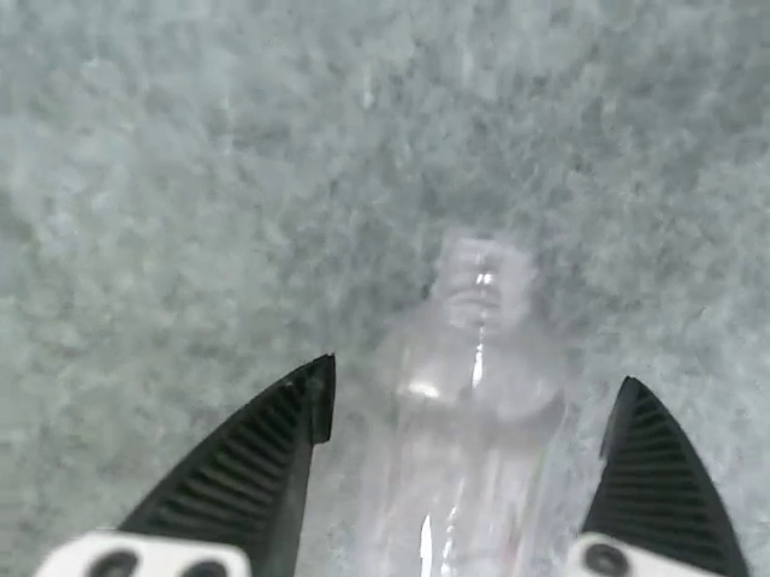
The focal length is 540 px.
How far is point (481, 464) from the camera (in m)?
0.147
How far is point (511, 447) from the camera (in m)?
0.147
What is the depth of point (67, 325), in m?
0.128
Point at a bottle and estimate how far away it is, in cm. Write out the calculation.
Position in the image: (469, 372)
Opposite edges: (383, 400), (562, 421)
Span in the image = sqrt((562 - 383)^2 + (421 - 400)^2) = 180 px
Physical span: about 4.8 cm
Distance = focal length * physical span / span in the image = 540 * 4.8 / 180 = 14.4 cm
